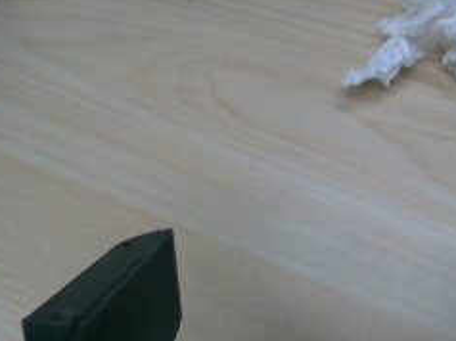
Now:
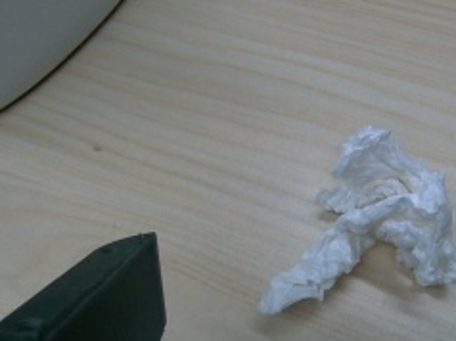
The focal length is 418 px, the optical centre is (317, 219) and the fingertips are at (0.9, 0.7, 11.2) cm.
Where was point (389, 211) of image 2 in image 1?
[443, 9]
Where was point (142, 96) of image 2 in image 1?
out of view
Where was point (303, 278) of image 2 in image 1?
[373, 69]
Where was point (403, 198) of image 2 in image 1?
[453, 0]
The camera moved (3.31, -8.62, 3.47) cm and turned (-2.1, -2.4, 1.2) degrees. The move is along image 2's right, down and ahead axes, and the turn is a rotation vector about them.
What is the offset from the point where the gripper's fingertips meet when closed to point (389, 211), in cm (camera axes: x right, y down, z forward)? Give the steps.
Match in image 1: (443, 9)
Lens distortion: small
Corrected for the turn = (443, 9) rotated by (2.1, 2.4, -1.2) degrees = (460, -16)
Shift in y = -16 − 211 = -227 px
Pixels from centre = -16 − 219 = -235 px
Depth = (focal length × move down − pixels from centre × move ahead) ÷ shift = (418 × (-8.62) − (-235) × 3.47) ÷ (-227) = (-3603.16 − (-815.45)) ÷ (-227) = -2787.71 ÷ (-227) = 12.3 cm
Right of the camera = (x − centre x) × depth ÷ focal length = (389 − 317) × 12.3 ÷ 418 = 2.1 cm
Down from the camera = (y − centre y) × depth ÷ focal length = (211 − 219) × 12.3 ÷ 418 = -0.2 cm
From the fingertips = (right, down, depth) − fingertips = (2.1, -0.2, 12.3) − (0.9, 0.7, 11.2) = (1.2, -0.9, 1.1) cm
Between the fingers? maybe
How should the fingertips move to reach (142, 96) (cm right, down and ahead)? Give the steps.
Match in image 1: out of view, so can't triangulate
Depth ≈ 17.9 cm
Right of the camera = (x − centre x) × depth ÷ focal length = (142 − 317) × 17.9 ÷ 418 = -7.5 cm
Down from the camera = (y − centre y) × depth ÷ focal length = (96 − 219) × 17.9 ÷ 418 = -5.3 cm
From the fingertips = (right, down, depth) − fingertips = (-7.5, -5.3, 17.9) − (0.9, 0.7, 11.2) = (-8.4, -6.0, 6.7) cm
Between the fingers? no
